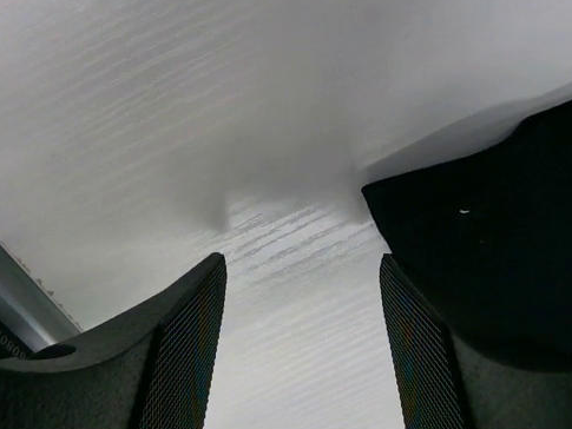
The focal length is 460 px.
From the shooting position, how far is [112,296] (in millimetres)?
171

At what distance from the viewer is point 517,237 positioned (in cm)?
16.4

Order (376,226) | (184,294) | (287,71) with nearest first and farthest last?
(184,294)
(287,71)
(376,226)

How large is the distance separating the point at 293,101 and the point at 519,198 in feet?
0.279

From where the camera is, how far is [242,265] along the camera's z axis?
169 mm

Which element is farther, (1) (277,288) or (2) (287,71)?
(1) (277,288)

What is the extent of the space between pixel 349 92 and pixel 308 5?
0.092ft

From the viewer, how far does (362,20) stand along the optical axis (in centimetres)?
13.4

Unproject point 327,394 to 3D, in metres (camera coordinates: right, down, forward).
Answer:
(0.018, 0.078, 0.200)

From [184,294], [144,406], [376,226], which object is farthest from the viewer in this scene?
[376,226]

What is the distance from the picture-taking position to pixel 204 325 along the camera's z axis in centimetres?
12.3

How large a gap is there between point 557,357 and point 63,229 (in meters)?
0.147

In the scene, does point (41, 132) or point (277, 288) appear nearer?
point (41, 132)

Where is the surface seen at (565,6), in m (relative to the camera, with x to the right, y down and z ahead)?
(0.084, -0.063, 0.134)

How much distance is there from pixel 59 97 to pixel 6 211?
44mm

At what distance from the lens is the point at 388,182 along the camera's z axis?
15.4 centimetres

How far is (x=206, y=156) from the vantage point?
150 millimetres

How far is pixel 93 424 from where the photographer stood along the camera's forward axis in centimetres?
6.2

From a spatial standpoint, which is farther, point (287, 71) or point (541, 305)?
point (541, 305)

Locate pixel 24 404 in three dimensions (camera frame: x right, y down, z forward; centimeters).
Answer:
(-2.7, 2.0, 5.0)

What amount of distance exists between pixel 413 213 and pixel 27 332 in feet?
0.483

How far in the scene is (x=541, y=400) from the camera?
1.96 inches

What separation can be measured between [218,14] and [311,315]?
11.2cm
